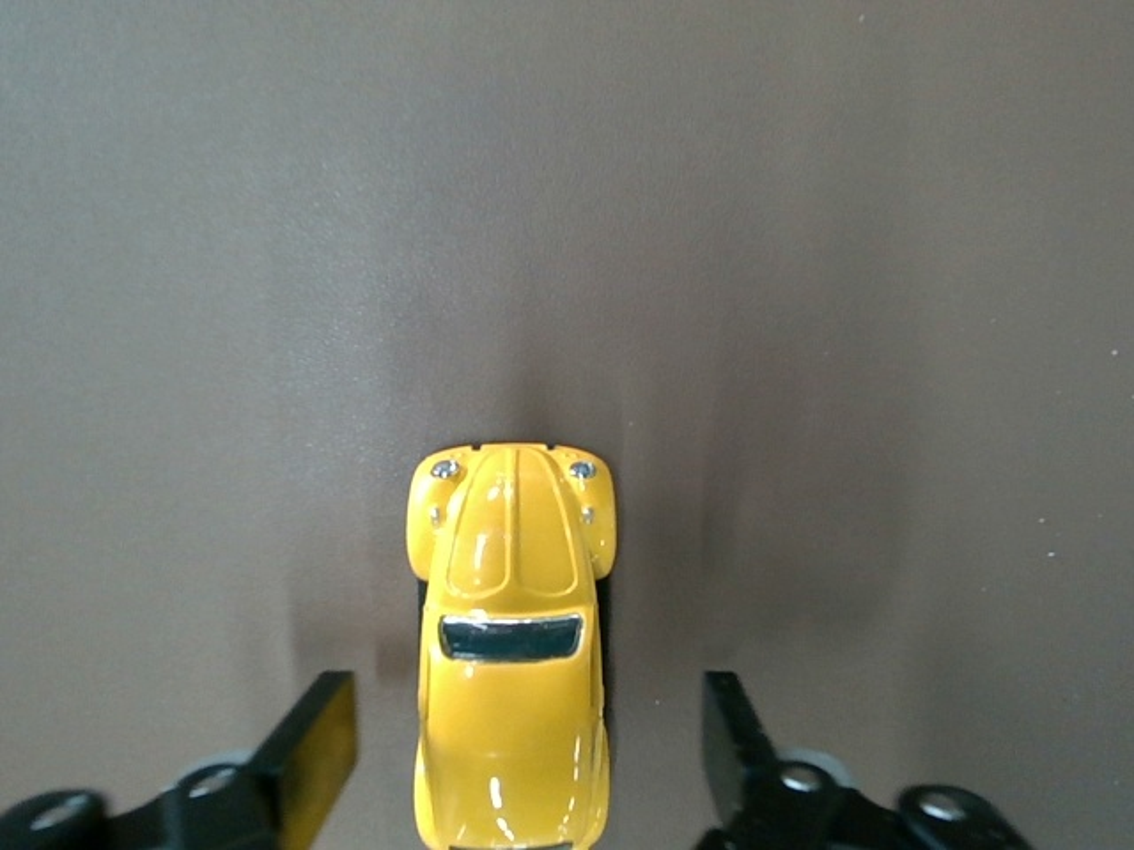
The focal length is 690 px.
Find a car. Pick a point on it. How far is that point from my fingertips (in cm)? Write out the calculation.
Where the fingertips would meet: at (529, 692), depth ≈ 16.4 cm
Car: at (514, 657), depth ≈ 14.2 cm
Ahead = object depth − fingertip depth = 14.2 − 16.4 = -2.2 cm
Right of the fingertips ≈ -0.2 cm
Down from the fingertips ≈ -1.6 cm
Distance = √(ahead² + right² + down²) = √((-2.2)² + (-0.2)² + (-1.6)²) = 2.7 cm
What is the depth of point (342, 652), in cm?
17.2
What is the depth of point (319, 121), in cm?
16.0
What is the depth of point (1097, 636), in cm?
18.5
